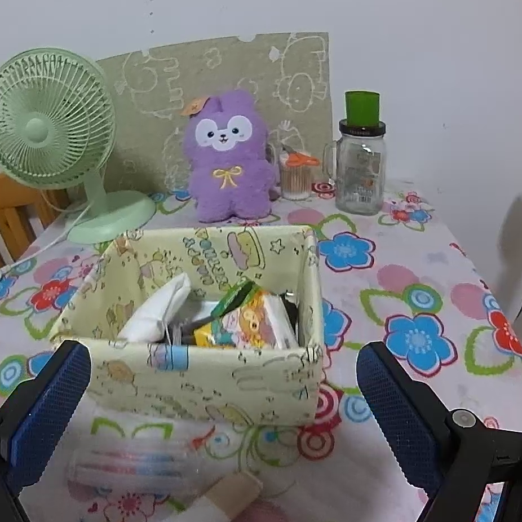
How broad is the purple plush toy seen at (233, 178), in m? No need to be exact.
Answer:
about 0.12 metres
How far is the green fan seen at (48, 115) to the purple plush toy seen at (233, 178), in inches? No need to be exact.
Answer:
about 11 inches
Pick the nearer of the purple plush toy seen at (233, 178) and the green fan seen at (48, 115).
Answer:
the green fan
